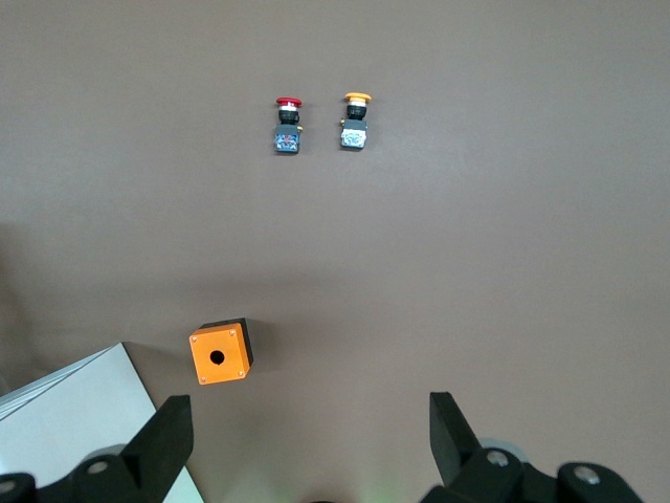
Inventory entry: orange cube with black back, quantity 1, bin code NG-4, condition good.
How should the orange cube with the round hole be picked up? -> Grip it by two opposite sides.
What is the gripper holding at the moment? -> The gripper is not holding anything; its black fingers are apart and empty.
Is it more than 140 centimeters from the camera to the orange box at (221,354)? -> No.
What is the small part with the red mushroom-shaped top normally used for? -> It is a push button switch, normally pressed to stop a machine.
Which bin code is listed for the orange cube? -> NG-4
